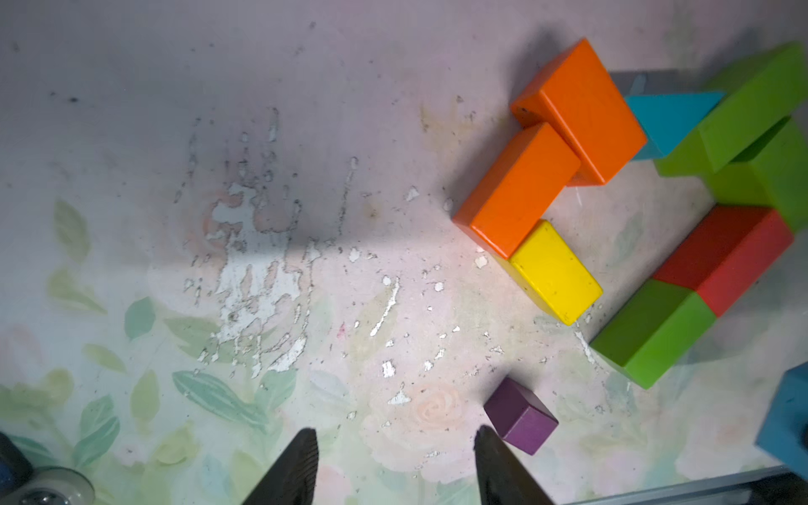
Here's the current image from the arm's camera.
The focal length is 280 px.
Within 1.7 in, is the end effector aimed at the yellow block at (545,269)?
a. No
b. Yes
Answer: a
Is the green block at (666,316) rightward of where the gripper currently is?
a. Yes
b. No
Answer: a
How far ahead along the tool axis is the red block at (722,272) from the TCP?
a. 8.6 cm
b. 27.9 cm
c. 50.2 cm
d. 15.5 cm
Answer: a
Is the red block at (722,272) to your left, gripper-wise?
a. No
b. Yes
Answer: a
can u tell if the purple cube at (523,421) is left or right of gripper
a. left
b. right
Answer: b
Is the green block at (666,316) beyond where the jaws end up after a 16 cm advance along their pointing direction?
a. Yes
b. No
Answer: b
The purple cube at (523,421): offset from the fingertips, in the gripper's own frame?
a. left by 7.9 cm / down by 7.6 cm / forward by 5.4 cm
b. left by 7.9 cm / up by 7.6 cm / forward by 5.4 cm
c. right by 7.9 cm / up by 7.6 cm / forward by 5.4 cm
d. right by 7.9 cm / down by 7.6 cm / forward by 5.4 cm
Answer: d
